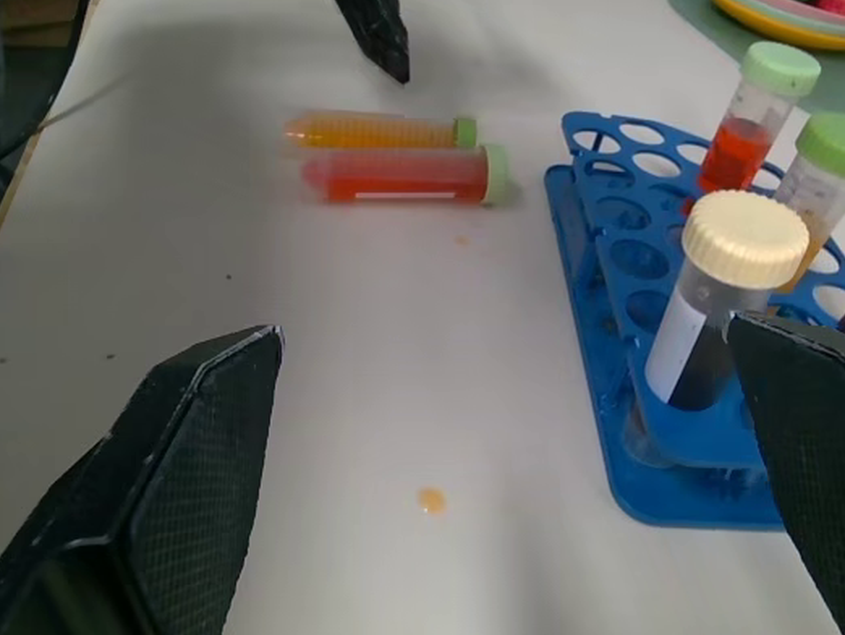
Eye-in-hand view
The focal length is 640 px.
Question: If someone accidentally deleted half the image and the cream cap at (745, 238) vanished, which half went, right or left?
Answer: right

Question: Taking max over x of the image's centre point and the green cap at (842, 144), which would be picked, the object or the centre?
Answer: the object

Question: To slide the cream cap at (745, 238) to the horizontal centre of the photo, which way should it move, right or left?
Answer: left

